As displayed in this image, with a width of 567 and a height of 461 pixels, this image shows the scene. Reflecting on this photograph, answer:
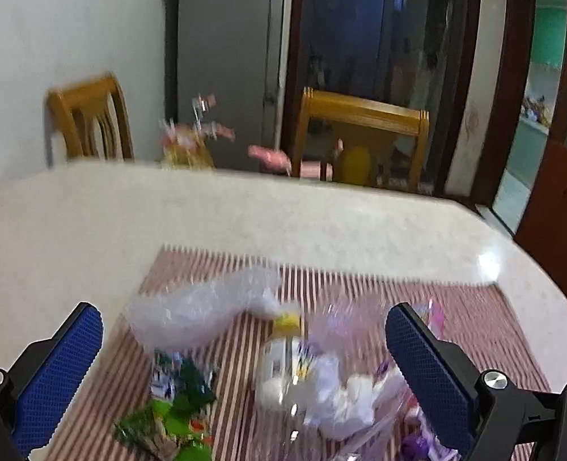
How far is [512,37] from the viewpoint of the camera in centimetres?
210.7

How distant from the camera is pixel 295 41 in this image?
2.30 m

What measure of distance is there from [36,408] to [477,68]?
10.251 feet

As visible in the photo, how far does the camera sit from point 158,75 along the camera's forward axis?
1692mm

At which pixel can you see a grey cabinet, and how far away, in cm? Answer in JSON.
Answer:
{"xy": [228, 50], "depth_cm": 167.8}

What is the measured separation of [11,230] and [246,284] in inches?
19.13

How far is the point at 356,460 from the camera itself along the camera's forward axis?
0.27 meters

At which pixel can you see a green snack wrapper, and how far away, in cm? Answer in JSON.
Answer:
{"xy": [177, 418], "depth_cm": 28.4}

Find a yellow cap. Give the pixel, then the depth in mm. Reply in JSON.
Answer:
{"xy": [287, 324], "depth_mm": 410}

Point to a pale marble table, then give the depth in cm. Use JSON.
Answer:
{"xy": [245, 208], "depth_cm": 72.0}

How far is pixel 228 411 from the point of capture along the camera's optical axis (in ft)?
1.10

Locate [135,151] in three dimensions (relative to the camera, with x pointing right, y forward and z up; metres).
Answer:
(-0.720, 1.569, 0.382)

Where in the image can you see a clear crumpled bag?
(188,311)

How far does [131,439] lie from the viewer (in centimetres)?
27.7

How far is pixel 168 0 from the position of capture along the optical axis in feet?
5.19

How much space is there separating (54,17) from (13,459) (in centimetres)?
112.6

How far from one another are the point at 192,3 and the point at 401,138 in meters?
1.35

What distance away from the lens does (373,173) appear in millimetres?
1054

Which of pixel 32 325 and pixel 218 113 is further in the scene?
pixel 218 113

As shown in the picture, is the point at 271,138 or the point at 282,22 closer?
the point at 282,22

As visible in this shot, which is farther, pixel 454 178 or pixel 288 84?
pixel 454 178

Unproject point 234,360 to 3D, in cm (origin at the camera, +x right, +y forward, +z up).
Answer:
(-5.5, 39.6, -15.7)
